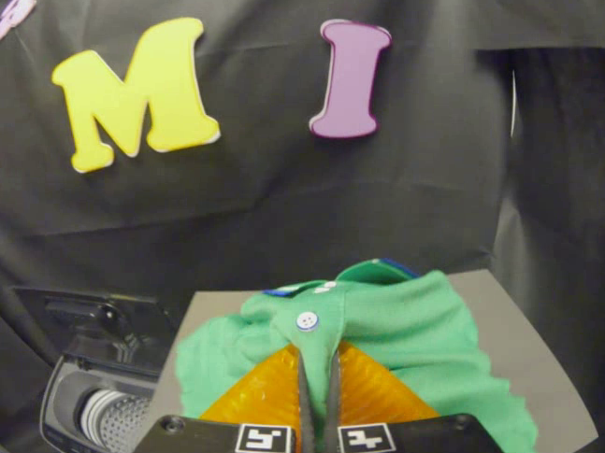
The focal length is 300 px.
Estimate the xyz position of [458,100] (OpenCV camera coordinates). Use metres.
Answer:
(0.320, -0.303, 0.512)

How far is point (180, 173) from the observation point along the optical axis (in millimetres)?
585

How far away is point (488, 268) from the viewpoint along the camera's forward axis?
647mm

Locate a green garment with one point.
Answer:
(407, 332)

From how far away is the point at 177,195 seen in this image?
0.609m

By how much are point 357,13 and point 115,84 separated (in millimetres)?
515

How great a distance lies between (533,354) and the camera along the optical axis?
18.8 centimetres

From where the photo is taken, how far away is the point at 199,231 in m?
0.657

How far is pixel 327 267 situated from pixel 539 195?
0.535 metres

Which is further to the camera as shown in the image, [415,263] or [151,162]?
[415,263]

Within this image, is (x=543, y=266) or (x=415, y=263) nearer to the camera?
(x=543, y=266)

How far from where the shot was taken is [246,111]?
538 mm

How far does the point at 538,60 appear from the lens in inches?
13.75

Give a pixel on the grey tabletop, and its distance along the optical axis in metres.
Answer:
[529, 351], 0.193 metres

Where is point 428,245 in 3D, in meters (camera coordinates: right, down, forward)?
(0.294, 0.051, 0.662)

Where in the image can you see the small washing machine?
(100, 416)

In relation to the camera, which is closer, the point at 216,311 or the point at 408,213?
the point at 216,311

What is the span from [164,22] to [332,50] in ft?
1.152

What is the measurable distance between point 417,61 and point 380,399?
66.2 cm

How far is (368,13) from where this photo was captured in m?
0.446
